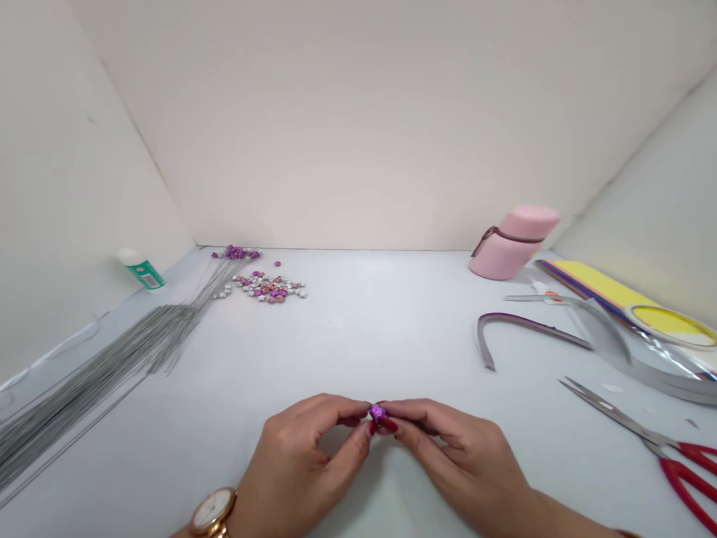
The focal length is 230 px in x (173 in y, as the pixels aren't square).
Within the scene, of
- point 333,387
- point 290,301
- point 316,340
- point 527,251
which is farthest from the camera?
point 527,251

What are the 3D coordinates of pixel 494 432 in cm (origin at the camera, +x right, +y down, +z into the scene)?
(9.4, 15.3, 17.9)

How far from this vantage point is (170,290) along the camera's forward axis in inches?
13.40

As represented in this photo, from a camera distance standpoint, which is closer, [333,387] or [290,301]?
[333,387]

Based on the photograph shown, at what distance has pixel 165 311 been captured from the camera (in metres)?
0.307

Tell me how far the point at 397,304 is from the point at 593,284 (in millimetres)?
433

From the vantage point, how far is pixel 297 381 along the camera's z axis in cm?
25.7

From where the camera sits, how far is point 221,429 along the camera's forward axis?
204 mm

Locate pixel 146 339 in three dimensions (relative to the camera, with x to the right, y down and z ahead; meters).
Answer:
(-0.277, 0.124, 0.265)

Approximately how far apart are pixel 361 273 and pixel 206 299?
274 mm

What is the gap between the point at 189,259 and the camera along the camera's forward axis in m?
0.421

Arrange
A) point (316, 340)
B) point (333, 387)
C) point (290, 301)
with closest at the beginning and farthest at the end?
point (333, 387) < point (316, 340) < point (290, 301)

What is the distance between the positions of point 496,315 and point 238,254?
467 mm

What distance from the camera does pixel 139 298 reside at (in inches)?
12.62

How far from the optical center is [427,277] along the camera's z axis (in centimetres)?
46.2

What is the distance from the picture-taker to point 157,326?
0.284m

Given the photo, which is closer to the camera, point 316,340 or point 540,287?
point 316,340

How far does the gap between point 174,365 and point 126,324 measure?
0.119 metres

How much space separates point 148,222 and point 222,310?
0.851 feet

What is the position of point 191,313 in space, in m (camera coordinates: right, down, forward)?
(-0.248, 0.088, 0.312)

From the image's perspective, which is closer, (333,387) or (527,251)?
(333,387)

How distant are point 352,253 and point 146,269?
14.65 inches

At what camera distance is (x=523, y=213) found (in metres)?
0.403
